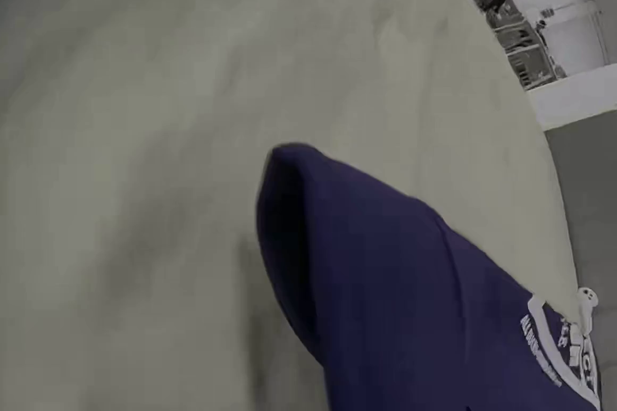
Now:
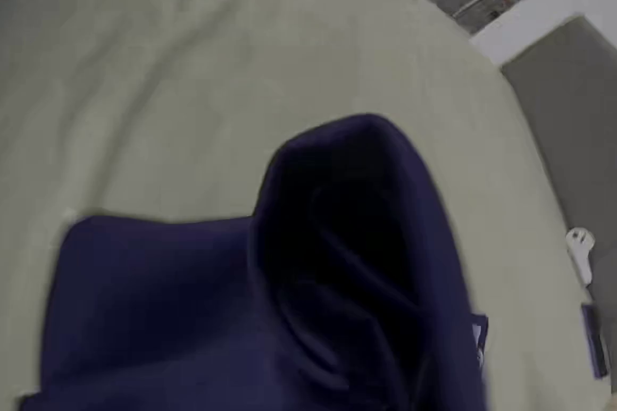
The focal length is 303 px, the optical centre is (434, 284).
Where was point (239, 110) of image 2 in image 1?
[458, 108]
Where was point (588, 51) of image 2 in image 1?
out of view
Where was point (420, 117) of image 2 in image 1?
[524, 166]
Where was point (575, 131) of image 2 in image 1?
[599, 207]
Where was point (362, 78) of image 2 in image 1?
[500, 120]
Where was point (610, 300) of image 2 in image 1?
[604, 350]
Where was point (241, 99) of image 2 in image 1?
[457, 99]
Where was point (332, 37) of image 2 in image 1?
[482, 74]
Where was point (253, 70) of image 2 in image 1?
[458, 79]
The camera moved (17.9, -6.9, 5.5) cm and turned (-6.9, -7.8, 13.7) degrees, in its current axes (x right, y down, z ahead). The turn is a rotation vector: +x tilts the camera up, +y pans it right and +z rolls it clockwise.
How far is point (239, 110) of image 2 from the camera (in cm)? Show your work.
Match in image 1: (458, 108)
Lens distortion: too large to triangulate
Depth ≈ 19.5 cm
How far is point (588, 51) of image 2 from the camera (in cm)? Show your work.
Match in image 1: out of view, so can't triangulate
Depth ≈ 66.7 cm
